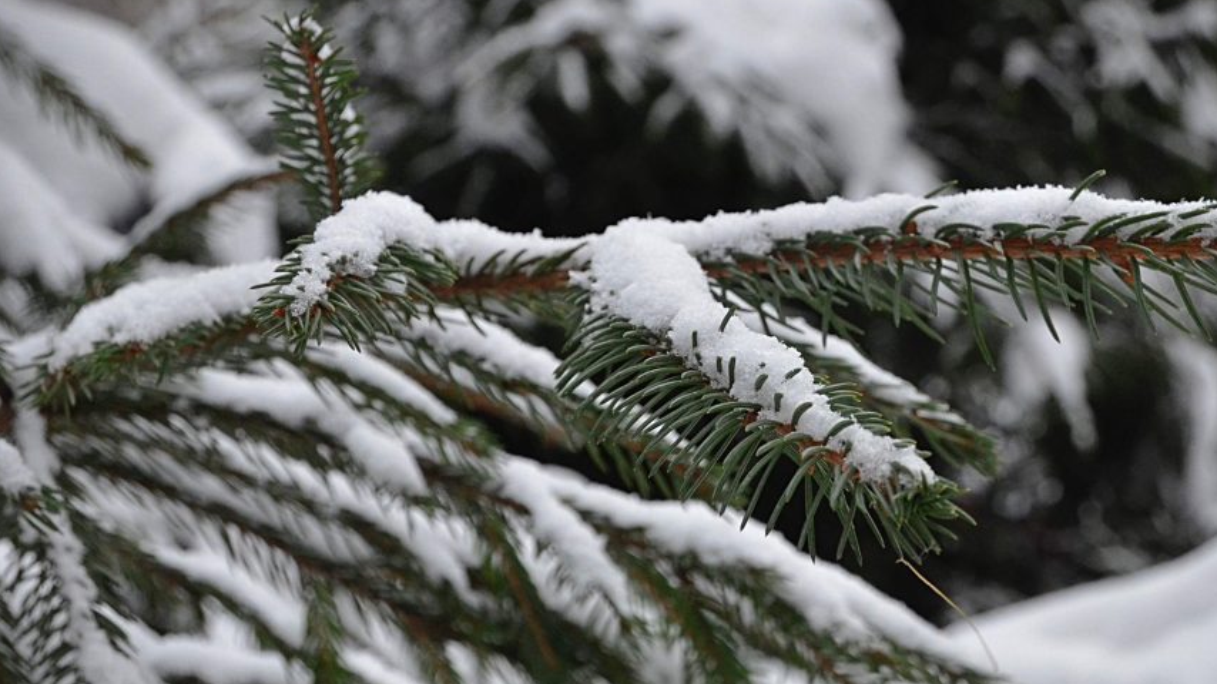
breadth of the pine branch seen at (x=318, y=114)	2 centimeters
depth of the clump of snow seen at (x=727, y=346)	27 centimeters
the pine branch seen at (x=318, y=114) z-depth	35 centimeters
